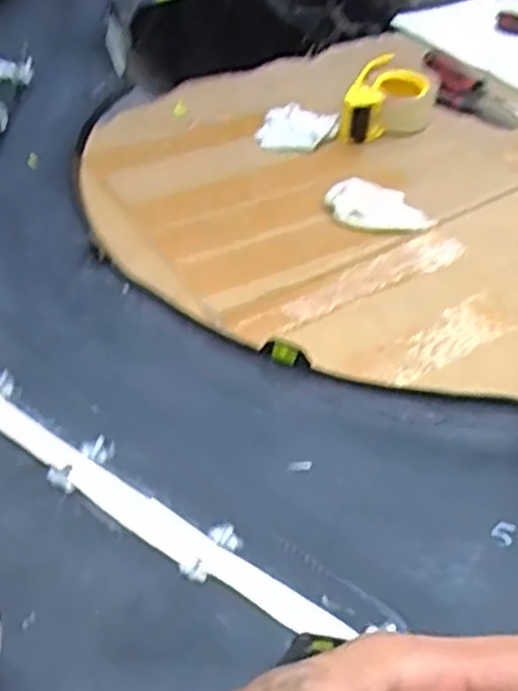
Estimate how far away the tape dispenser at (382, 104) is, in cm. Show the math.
Edge pixels: (343, 98), (435, 98)
Actual span ≈ 12.0 cm
Apparent span = 435 - 343 = 92 px
Focal length ≈ 770 px
Depth = focal length · actual span / apparent span = 770 · 12.0 / 92 = 100.4 cm
